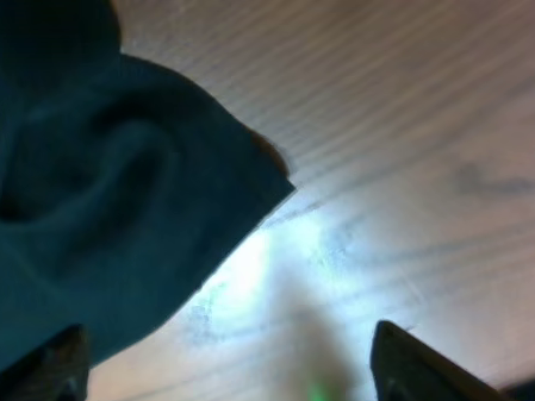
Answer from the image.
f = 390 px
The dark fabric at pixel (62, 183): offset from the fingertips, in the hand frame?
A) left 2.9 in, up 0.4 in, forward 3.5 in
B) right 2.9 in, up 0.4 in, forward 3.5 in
A
